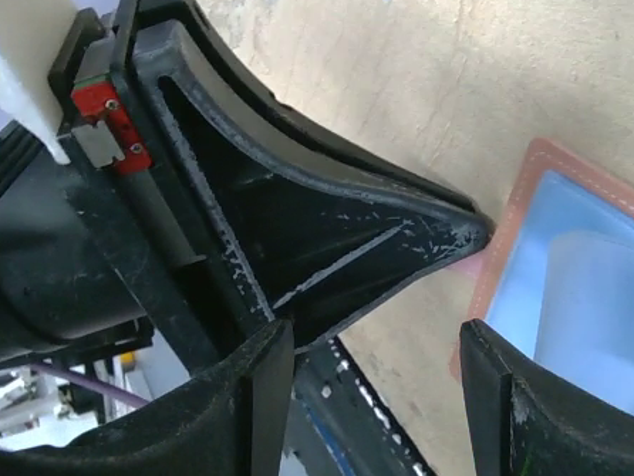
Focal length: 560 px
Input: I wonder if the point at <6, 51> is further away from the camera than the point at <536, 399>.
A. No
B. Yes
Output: B. Yes
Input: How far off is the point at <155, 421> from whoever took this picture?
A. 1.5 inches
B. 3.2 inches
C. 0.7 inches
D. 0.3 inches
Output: B. 3.2 inches
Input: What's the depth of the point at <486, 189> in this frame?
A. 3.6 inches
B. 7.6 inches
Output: B. 7.6 inches
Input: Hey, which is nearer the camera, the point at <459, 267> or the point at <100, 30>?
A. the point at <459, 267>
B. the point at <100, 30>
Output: B. the point at <100, 30>
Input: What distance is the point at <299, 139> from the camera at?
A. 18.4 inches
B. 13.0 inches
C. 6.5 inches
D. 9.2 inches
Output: C. 6.5 inches
